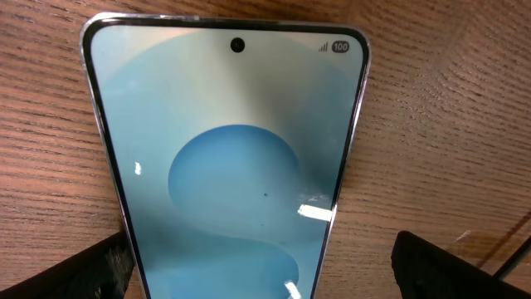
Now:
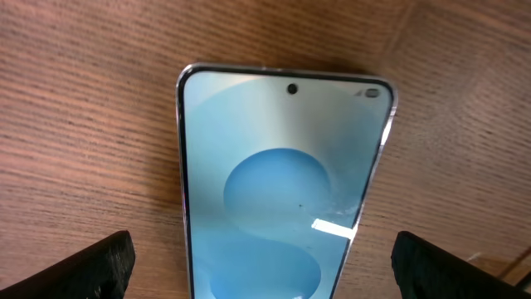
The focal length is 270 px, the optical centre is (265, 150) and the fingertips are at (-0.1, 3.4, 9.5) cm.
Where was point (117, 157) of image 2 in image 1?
[26, 150]
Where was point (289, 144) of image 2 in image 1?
[245, 120]
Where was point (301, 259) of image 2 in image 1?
[273, 256]
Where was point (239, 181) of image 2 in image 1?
[186, 168]
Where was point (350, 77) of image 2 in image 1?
[311, 26]
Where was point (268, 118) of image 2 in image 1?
[212, 86]
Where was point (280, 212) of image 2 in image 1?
[243, 204]
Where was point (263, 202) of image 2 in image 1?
[220, 193]
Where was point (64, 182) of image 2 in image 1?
out of view
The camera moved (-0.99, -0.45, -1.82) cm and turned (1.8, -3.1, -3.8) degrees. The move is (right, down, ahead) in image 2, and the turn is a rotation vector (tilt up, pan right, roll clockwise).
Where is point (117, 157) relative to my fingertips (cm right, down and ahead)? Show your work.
Same point in image 1: (26, 150)
Lens distortion: small
Corrected for the turn = (26, 150) rotated by (-1.8, 3.1, 3.8) degrees = (51, 144)
Shift in x = 51 - 117 = -66 px
Pixels from centre = 51 - 265 = -214 px
Depth = (focal length · move right - pixels from centre · move ahead) / shift = (270 · (-0.99) - (-214) · (-1.82)) / (-66) = (-267.3 - 389.48) / (-66) = -656.78 / (-66) = 10.0 cm
Right of the camera = (x - centre x) · depth / focal length = (117 - 265) · 10.0 / 270 = -5.5 cm
Down from the camera = (y - centre y) · depth / focal length = (157 - 150) · 10.0 / 270 = 0.3 cm
From the fingertips = (right, down, depth) - fingertips = (-5.5, 0.3, 10.0) - (-0.1, 3.4, 9.5) = (-5.4, -3.1, 0.5) cm
Would closing now pinch that exact spot? no
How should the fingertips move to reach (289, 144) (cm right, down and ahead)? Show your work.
Same point in image 1: (245, 120)
Lens distortion: small
Corrected for the turn = (245, 120) rotated by (-1.8, 3.1, 3.8) degrees = (261, 128)
Shift in x = 261 - 289 = -28 px
Pixels from centre = 261 - 265 = -4 px
Depth = (focal length · move right - pixels from centre · move ahead) / shift = (270 · (-0.99) - (-4) · (-1.82)) / (-28) = (-267.3 - 7.28) / (-28) = -274.58 / (-28) = 9.8 cm
Right of the camera = (x - centre x) · depth / focal length = (289 - 265) · 9.8 / 270 = 0.9 cm
Down from the camera = (y - centre y) · depth / focal length = (144 - 150) · 9.8 / 270 = -0.2 cm
From the fingertips = (right, down, depth) - fingertips = (0.9, -0.2, 9.8) - (-0.1, 3.4, 9.5) = (1.0, -3.6, 0.3) cm
Would closing now pinch that exact spot? no
